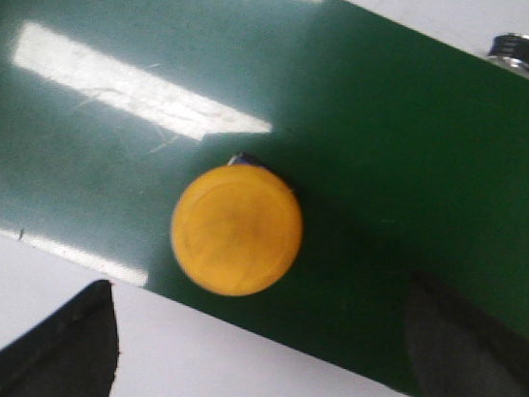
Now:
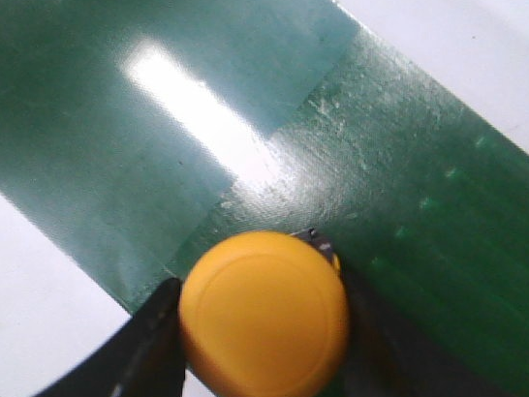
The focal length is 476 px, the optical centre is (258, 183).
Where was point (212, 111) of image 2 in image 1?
[110, 69]
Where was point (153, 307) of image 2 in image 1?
on the gripper
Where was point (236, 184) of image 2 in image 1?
[156, 127]
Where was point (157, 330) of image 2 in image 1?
on the gripper
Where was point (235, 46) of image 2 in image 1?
[109, 1]
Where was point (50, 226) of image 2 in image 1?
[1, 220]
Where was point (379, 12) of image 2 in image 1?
out of view
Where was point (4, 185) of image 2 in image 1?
out of view
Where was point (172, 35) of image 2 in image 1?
[46, 8]
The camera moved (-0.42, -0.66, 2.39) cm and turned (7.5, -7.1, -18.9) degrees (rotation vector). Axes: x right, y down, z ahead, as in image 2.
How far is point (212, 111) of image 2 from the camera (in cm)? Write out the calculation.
Match in image 1: (110, 69)
Lens distortion: small
With the camera's turn undone = (110, 69) rotated by (-7.5, 7.1, 18.9) degrees = (207, 104)
Disparity in y = 104 - 111 = -7 px, too small to triangulate
Depth ≈ 19.4 cm
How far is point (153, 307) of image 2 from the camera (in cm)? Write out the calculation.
Match in image 1: it moves with the camera, so can't triangulate
Depth ≈ 9.6 cm
